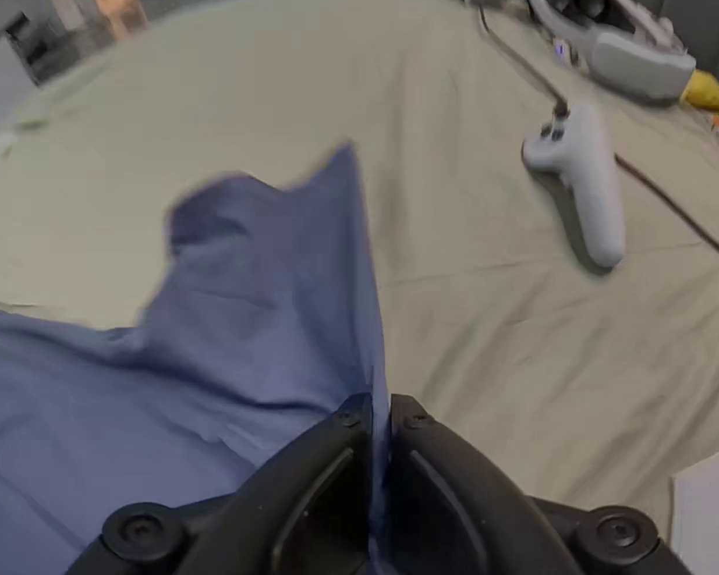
Question: Depth reading at the point at <585, 156>, in inches? Format: JSON
Answer: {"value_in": 6.7}

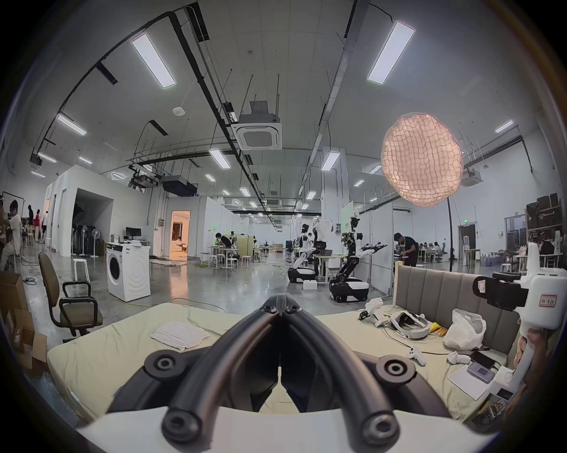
Question: Depth reading at the point at <276, 225>, in inches? Format: JSON
Answer: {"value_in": 328.0}

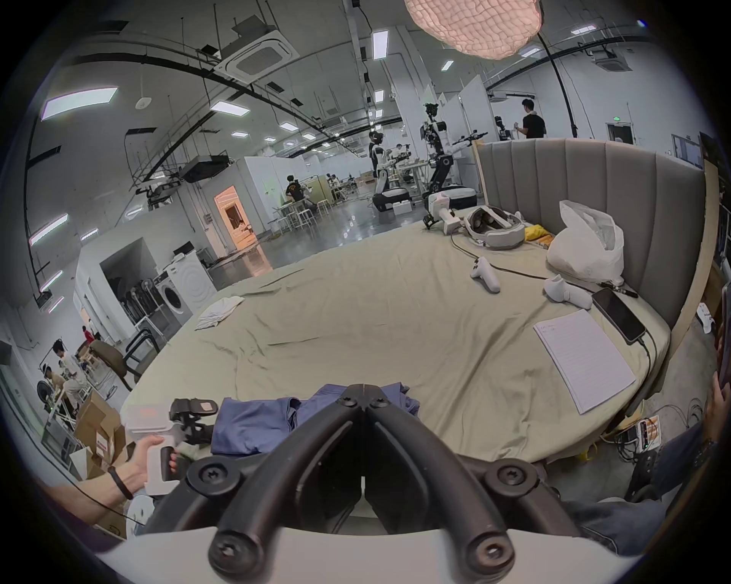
Question: Depth reading at the point at <278, 110>, in inches? Format: JSON
Answer: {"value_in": 215.1}

